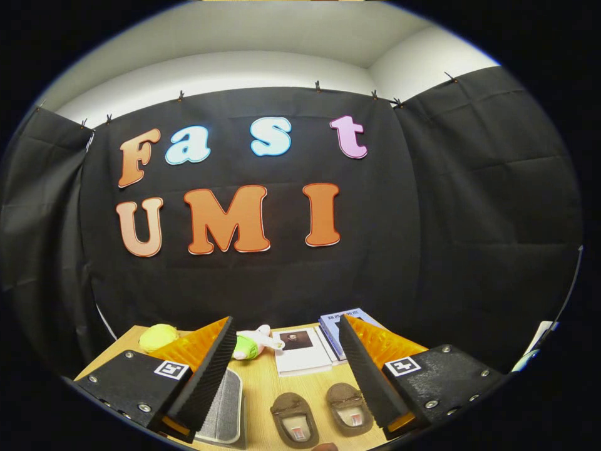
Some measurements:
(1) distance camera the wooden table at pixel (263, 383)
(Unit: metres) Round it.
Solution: 0.40 m.
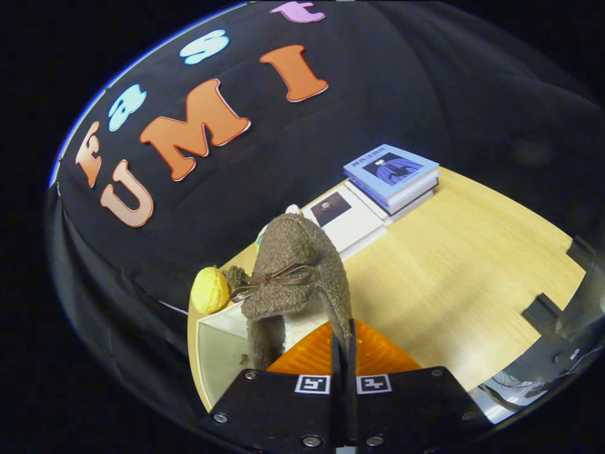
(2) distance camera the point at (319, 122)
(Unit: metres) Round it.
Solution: 0.66 m.
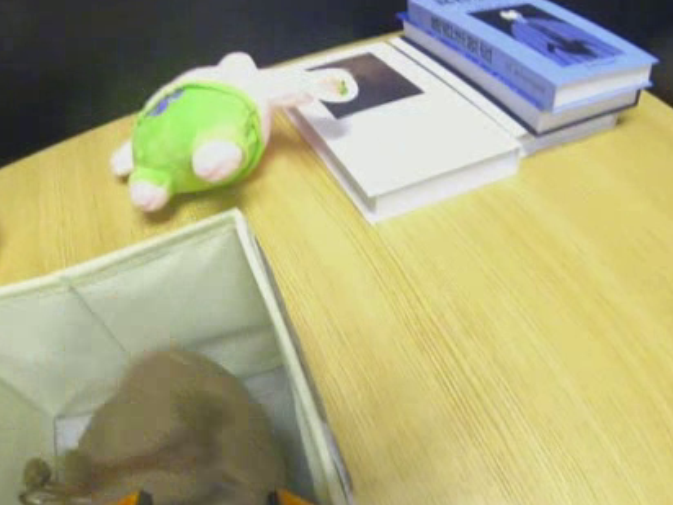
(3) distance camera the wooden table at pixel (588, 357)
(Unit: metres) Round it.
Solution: 0.35 m.
